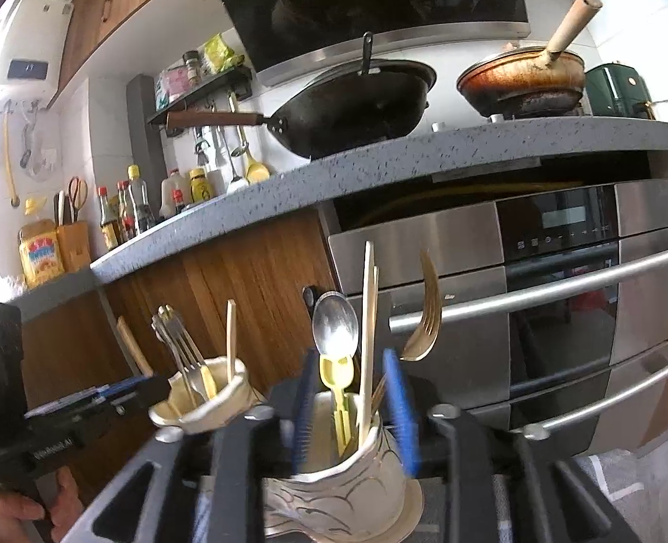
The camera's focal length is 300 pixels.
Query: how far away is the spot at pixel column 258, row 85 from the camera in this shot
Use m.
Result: It's about 0.846 metres away.
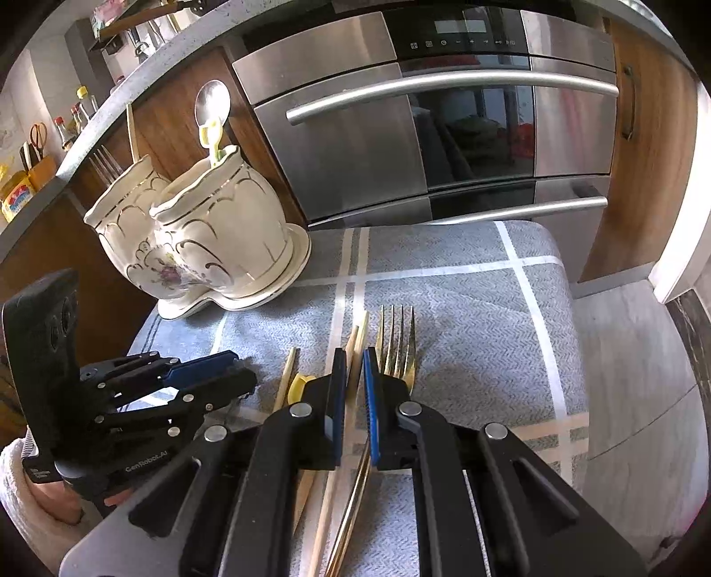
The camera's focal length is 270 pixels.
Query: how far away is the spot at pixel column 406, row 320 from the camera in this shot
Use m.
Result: It's about 0.169 metres away.
